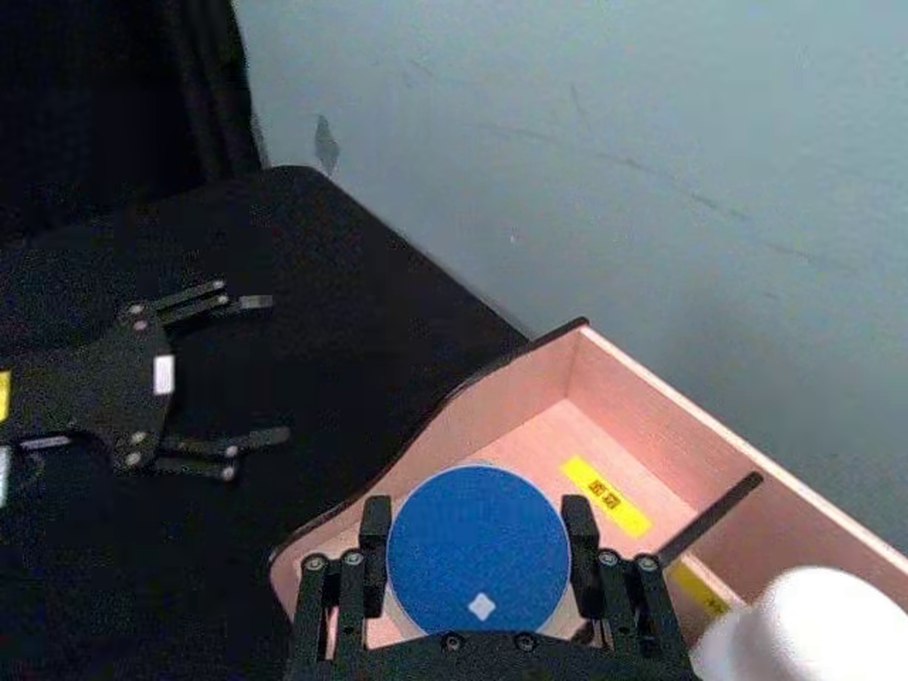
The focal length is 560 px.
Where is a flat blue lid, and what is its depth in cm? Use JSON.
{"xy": [480, 546], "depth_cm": 14.3}
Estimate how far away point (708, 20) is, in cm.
26.2
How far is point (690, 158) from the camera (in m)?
0.30
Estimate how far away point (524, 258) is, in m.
0.46
